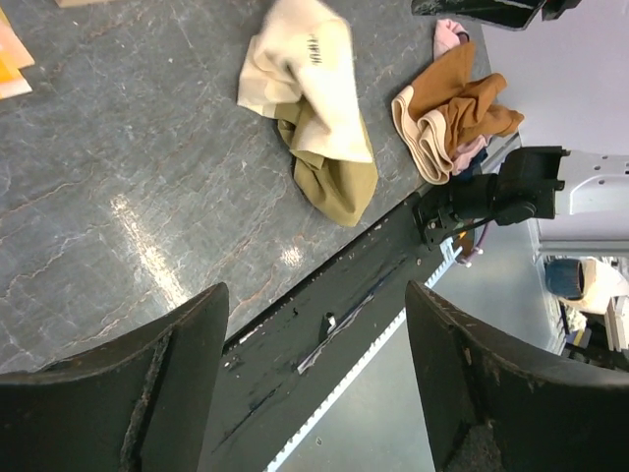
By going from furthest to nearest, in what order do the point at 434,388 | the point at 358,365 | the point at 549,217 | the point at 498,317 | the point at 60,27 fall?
the point at 498,317
the point at 549,217
the point at 358,365
the point at 60,27
the point at 434,388

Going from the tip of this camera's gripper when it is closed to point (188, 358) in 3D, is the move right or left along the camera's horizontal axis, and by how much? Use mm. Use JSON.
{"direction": "left", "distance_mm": 34}

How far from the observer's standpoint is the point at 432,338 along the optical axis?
0.363 ft

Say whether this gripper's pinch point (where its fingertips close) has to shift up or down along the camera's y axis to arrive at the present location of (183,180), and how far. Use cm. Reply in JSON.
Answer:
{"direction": "up", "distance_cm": 6.3}

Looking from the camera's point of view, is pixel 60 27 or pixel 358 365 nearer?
pixel 60 27

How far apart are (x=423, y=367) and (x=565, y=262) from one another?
873mm

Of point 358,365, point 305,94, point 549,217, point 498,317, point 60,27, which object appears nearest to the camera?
point 60,27

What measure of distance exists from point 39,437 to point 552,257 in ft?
3.203

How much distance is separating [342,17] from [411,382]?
17.65 inches

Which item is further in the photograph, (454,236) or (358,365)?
(454,236)

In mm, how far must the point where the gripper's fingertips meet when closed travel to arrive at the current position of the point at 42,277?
193

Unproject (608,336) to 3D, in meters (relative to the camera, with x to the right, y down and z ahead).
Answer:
(0.963, 0.330, 1.269)

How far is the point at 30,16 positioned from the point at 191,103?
0.350 feet

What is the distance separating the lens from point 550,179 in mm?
440

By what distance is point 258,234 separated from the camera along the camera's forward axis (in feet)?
1.138

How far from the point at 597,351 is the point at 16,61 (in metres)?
1.691

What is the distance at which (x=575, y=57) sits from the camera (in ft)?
2.081

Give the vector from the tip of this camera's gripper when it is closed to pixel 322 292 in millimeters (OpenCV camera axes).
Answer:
(5, 38, 249)

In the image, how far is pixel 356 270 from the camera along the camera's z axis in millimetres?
433

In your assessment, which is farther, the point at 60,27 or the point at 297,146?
the point at 297,146

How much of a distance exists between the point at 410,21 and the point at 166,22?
34.7 cm

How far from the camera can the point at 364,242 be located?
1.454ft

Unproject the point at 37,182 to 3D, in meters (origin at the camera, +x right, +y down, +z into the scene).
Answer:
(-0.175, -0.034, 0.236)

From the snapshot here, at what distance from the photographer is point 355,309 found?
42.8cm

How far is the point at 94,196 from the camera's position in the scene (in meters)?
0.257

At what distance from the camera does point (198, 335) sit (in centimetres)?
11.0

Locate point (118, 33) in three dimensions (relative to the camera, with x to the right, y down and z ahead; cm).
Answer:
(-14.2, -14.3, 26.8)
